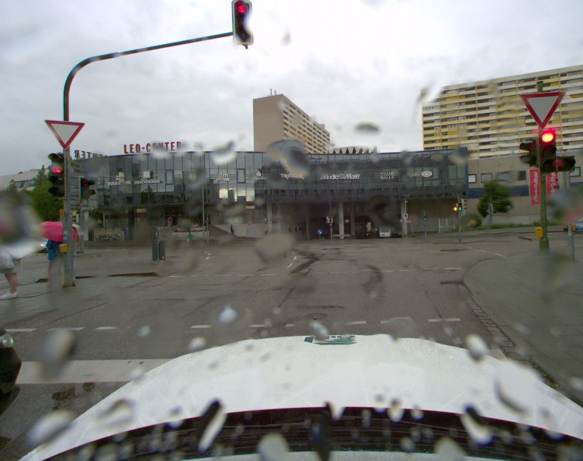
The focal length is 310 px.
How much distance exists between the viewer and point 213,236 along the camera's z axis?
4578 centimetres

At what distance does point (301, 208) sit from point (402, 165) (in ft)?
67.2

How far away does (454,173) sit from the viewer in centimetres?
4327

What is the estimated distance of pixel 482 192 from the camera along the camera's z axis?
4787 cm

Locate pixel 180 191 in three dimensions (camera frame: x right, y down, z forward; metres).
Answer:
(-13.76, -5.01, 41.14)

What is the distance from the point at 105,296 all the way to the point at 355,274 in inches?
236

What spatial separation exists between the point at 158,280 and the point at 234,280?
7.37ft

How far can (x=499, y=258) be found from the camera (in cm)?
1073

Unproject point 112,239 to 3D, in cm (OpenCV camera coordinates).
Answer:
(-2570, 120, 4901)

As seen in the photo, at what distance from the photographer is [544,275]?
23.2 ft

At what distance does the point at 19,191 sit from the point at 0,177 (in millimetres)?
11035

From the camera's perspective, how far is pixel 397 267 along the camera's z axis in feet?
32.1

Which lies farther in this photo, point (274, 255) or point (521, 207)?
point (521, 207)

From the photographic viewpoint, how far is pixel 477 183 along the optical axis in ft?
158

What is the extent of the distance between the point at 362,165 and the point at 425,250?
32.6 meters

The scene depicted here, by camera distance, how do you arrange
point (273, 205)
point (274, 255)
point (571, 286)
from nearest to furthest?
1. point (571, 286)
2. point (274, 255)
3. point (273, 205)

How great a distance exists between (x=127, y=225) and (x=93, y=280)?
4447 centimetres

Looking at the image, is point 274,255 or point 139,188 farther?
point 139,188

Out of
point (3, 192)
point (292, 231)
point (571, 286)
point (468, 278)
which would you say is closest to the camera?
point (571, 286)

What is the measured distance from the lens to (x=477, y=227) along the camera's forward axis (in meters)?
39.9

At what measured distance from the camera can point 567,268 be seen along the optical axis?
25.3 feet

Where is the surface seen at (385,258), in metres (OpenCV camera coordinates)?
(3.83, 1.12, 12.34)

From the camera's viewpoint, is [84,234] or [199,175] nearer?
[84,234]
